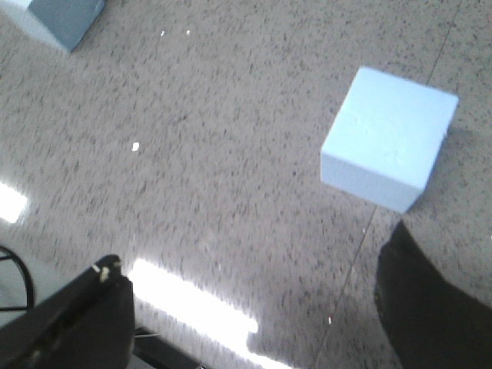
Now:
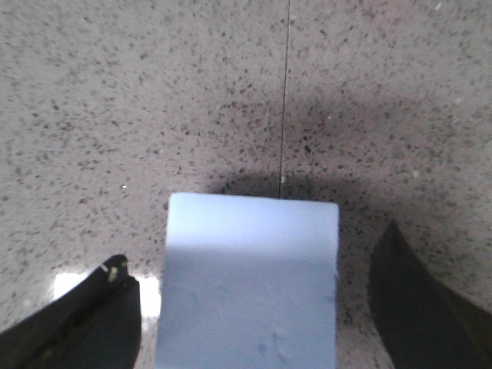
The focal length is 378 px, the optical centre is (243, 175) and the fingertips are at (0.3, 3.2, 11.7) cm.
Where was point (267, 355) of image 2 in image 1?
[389, 160]
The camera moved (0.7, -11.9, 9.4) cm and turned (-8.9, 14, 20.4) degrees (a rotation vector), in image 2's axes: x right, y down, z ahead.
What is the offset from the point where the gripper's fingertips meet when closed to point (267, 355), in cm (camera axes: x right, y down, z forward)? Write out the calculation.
In image 1: (389, 160)
Lens distortion: small
Corrected for the turn = (389, 160) rotated by (8.9, -14, -20.4) degrees = (270, 71)
Disparity in y = 71 − 355 = -284 px
Pixels from centre = 71 − 175 = -104 px
Depth = (focal length × move down − pixels from centre × move ahead) / disparity = (378 × (-11.9) − (-104) × 9.4) / (-284) = (-4498.2 − (-977.6)) / (-284) = -3520.6 / (-284) = 12.4 cm
Right of the camera = (x − centre x) × depth / focal length = (267 − 243) × 12.4 / 378 = 0.8 cm
Down from the camera = (y − centre y) × depth / focal length = (355 − 175) × 12.4 / 378 = 5.9 cm
Offset = (right, down, depth) − fingertips = (0.8, 5.9, 12.4) − (0.3, 3.2, 11.7) = (0.5, 2.7, 0.7) cm
Would closing now pinch that exact spot? no
